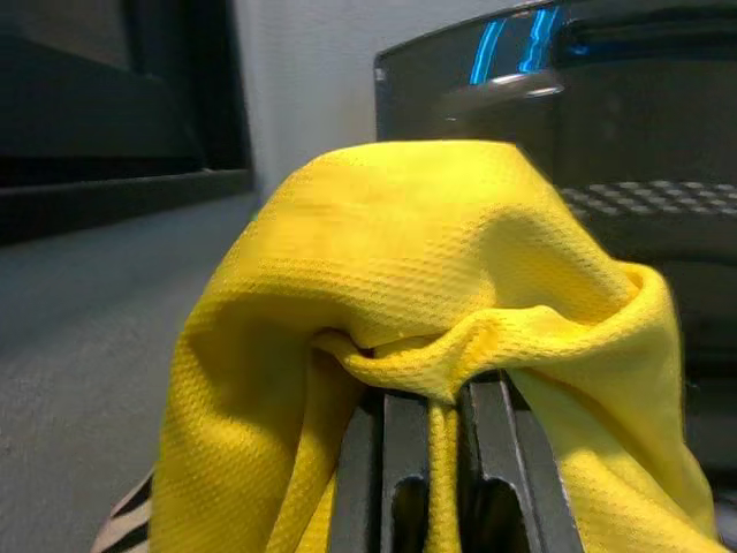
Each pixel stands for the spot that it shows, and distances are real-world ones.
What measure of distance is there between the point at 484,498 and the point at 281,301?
0.04 meters

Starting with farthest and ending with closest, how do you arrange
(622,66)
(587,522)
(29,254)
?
(622,66), (29,254), (587,522)

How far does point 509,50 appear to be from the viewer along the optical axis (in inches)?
14.78

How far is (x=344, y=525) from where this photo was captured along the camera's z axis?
0.06 metres

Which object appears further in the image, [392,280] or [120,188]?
[120,188]

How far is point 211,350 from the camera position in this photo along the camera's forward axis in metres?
0.09

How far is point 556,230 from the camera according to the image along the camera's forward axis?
96 mm

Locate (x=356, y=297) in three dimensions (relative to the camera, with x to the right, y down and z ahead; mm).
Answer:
(-3, 4, 76)

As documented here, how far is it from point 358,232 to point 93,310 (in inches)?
12.91

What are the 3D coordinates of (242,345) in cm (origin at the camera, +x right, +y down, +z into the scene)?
(-2.5, 1.3, 9.0)

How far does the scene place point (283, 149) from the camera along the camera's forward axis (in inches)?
22.85

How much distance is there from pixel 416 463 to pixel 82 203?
0.34 metres

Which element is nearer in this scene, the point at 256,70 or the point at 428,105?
the point at 428,105

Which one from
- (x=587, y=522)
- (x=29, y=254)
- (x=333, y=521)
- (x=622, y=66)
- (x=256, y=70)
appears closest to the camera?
(x=333, y=521)

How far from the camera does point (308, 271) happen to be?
0.262 feet

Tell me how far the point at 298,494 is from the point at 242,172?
52.6cm

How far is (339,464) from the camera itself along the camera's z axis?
0.07m

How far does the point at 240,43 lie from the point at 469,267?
1.850 ft

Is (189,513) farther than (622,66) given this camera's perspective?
No

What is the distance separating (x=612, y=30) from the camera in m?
0.36

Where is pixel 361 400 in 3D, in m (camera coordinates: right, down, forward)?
(-0.002, 0.022, 0.082)

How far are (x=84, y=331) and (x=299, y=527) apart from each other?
0.31 m

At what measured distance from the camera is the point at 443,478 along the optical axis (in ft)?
0.24
